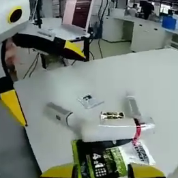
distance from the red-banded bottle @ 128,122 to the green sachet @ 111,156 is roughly 8.3 centimetres
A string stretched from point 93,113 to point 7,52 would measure 26.6 centimetres.
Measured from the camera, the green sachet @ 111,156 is 26.4 centimetres away.
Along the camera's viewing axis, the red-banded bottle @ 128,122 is 29.8 centimetres out.
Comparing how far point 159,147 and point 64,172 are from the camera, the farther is point 159,147.
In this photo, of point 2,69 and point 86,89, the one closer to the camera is point 2,69.
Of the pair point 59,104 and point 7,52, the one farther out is point 59,104.
